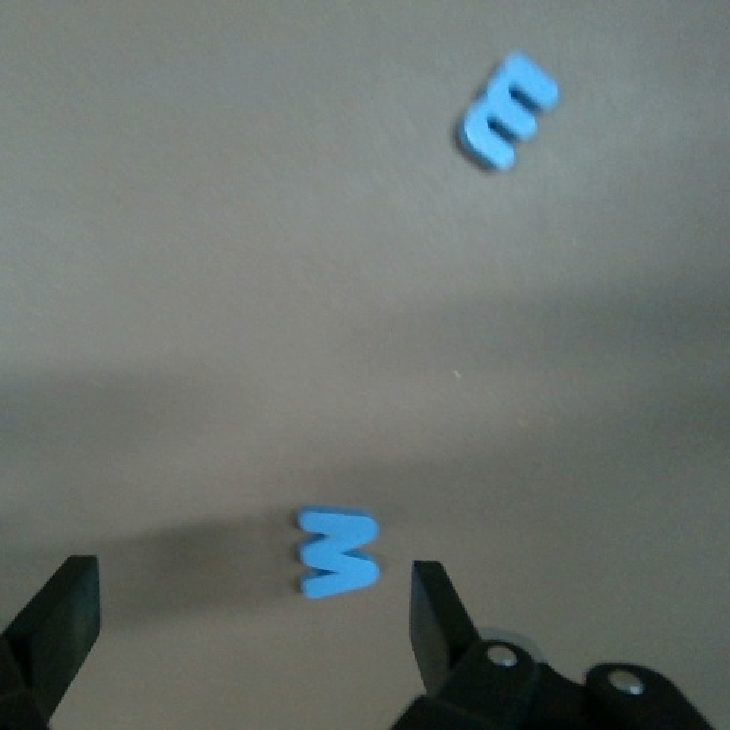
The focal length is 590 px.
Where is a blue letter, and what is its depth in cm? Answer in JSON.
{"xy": [342, 569], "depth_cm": 24.4}
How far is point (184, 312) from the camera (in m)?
0.229
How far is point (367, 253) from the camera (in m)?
0.232
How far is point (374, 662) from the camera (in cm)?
25.9
